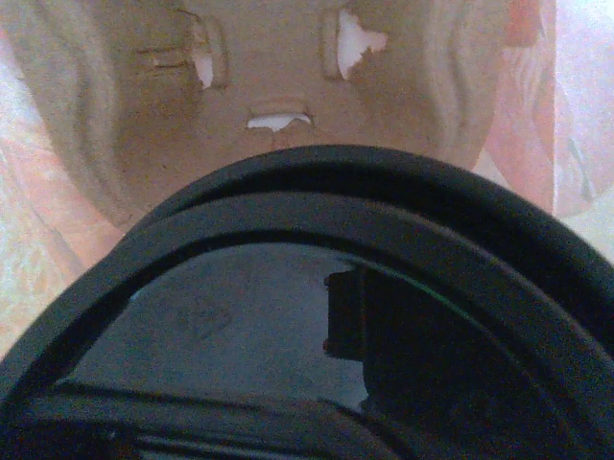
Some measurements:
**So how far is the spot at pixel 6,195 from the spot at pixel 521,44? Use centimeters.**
~19.0cm.

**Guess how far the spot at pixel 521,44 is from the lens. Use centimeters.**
~12.2cm.

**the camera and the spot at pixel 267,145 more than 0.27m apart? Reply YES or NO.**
NO.

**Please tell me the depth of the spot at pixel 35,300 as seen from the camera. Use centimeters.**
~15.6cm.

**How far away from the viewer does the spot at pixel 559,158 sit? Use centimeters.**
~13.6cm.

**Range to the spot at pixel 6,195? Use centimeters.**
~13.9cm.

